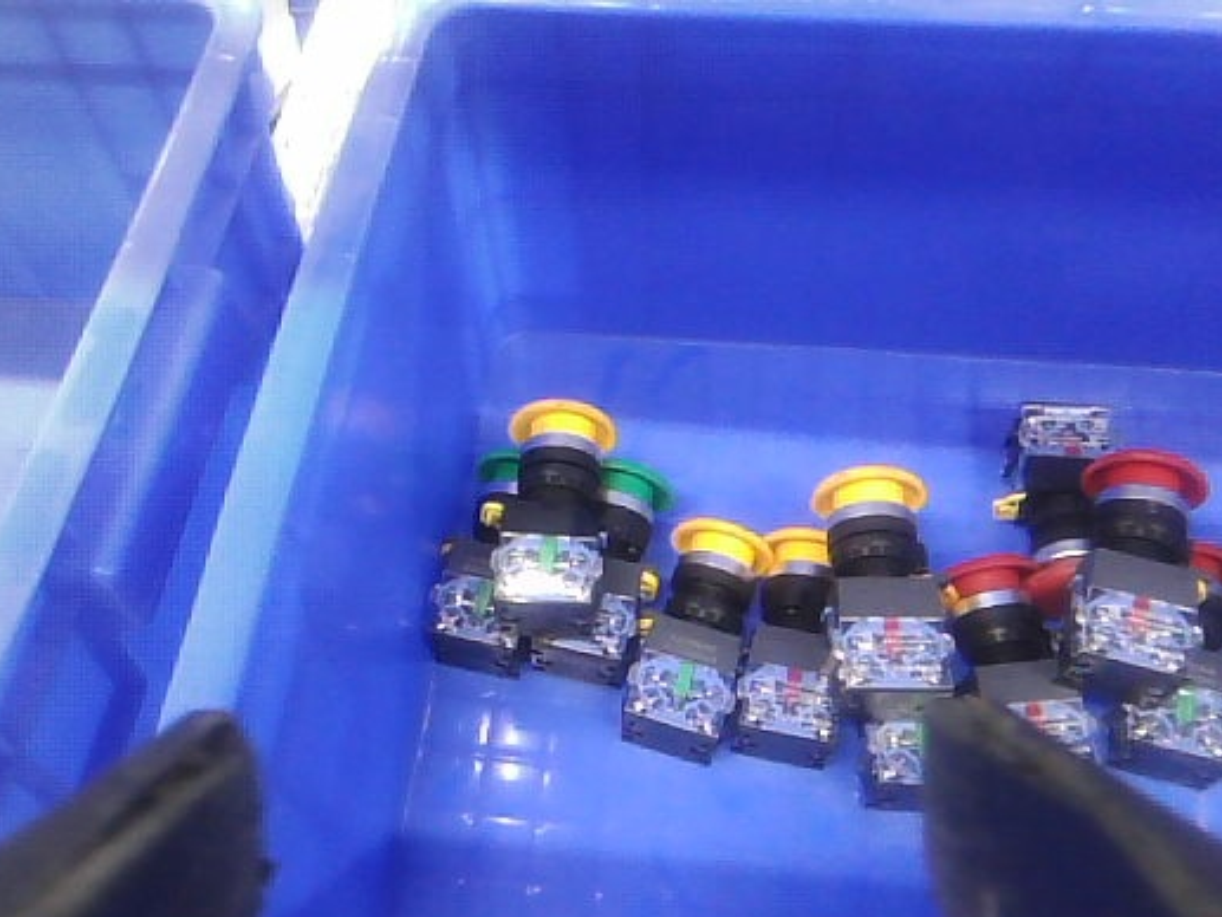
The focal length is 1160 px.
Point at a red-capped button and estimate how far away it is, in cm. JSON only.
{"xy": [1133, 466], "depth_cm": 38.7}
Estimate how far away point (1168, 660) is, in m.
0.357
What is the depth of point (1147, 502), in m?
0.380
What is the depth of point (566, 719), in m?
0.408
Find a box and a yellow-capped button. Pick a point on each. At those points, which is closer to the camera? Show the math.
Box: at (67, 246), depth ~ 48.2 cm
Yellow-capped button: at (863, 483), depth ~ 38.9 cm
Compare the depths: 38.9 < 48.2
Closer: yellow-capped button
